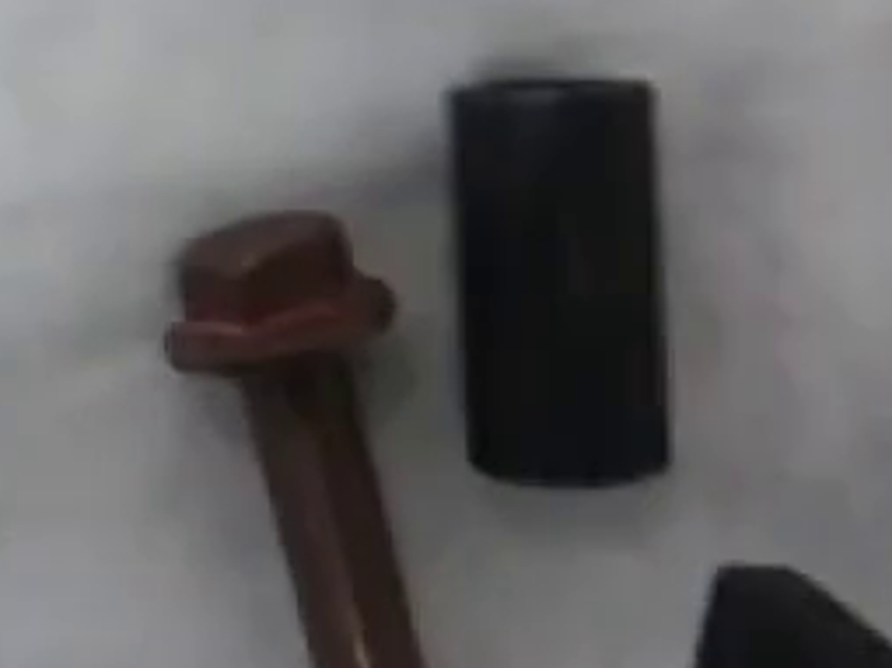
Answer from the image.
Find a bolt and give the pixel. (355, 627)
